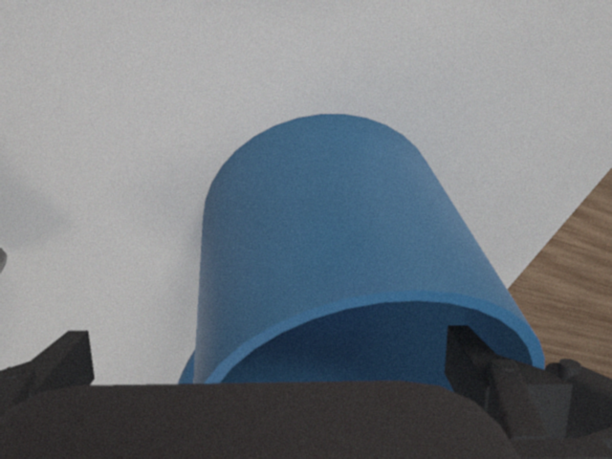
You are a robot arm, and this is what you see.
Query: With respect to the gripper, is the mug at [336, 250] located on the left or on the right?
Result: right
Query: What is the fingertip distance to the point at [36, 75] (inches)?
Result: 4.1 in
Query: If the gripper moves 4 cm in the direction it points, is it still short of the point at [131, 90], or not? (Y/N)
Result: N
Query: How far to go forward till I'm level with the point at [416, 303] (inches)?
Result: 1.8 in
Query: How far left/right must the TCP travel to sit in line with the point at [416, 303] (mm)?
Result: right 53 mm
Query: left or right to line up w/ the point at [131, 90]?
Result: left
